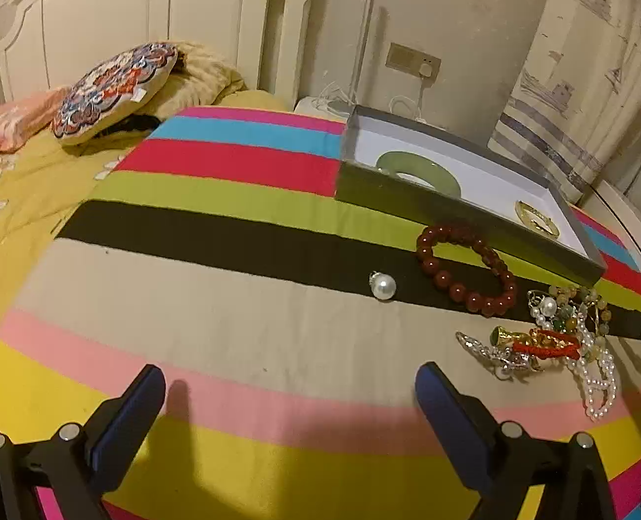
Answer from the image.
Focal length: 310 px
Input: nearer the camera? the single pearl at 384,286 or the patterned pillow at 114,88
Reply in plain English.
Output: Comparing the single pearl at 384,286 with the patterned pillow at 114,88, the nearer to the camera is the single pearl.
